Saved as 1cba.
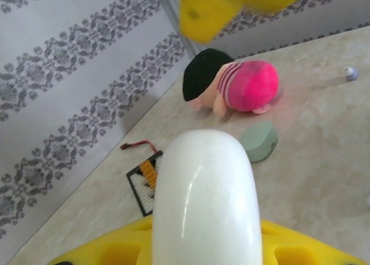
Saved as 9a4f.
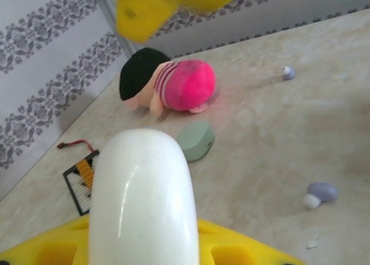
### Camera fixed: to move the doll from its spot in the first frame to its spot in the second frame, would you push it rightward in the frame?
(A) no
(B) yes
(A) no

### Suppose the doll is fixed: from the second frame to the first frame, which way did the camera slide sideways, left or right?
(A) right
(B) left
(B) left

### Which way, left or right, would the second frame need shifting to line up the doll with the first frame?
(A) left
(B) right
(B) right

